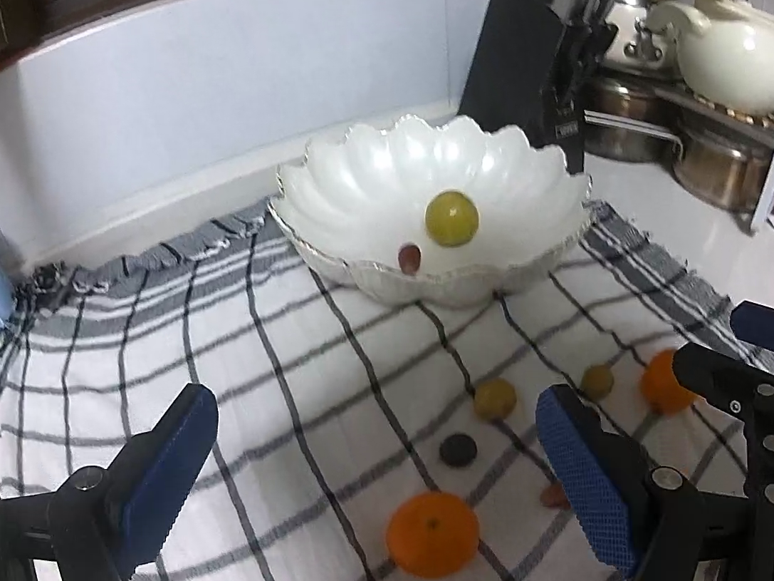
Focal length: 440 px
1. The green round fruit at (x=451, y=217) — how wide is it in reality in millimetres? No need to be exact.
47 mm
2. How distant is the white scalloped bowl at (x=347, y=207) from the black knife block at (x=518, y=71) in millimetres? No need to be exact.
233 mm
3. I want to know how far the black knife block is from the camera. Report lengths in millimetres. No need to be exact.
414 mm
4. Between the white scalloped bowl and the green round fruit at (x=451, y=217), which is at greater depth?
the white scalloped bowl
